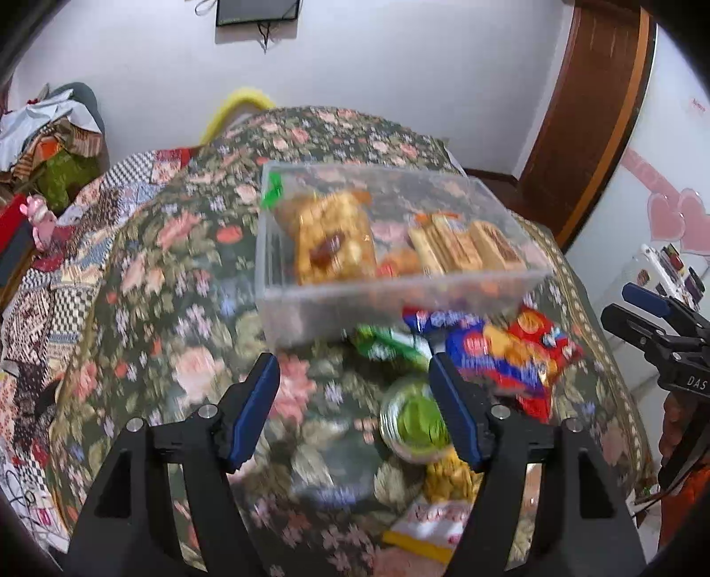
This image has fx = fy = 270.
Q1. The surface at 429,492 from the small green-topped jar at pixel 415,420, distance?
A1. 5.2 cm

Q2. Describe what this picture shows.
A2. A gripper with two dark, blue-padded fingers reaches over a flowered surface holding snack packets, a round container and a clear plastic bin of packaged food, with another gripper visible at the right.

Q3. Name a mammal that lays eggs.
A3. The platypus

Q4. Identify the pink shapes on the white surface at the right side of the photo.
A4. They are heart-shaped decorations.

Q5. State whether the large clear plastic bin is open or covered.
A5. Open at the top

